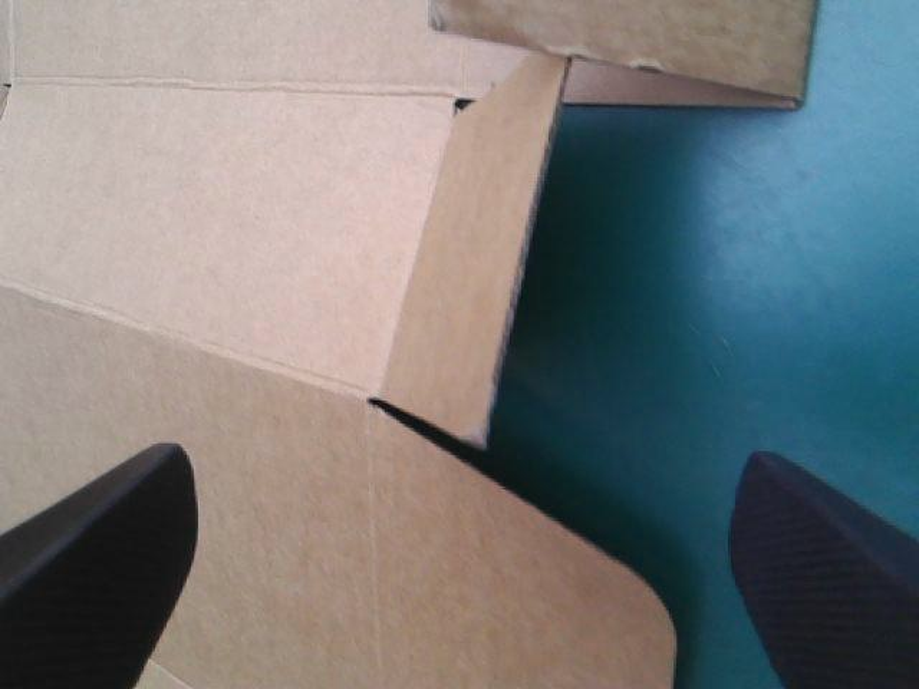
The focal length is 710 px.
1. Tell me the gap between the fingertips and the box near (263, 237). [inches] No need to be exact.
7
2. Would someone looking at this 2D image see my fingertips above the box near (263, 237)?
no
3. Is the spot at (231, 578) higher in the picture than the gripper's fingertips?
no
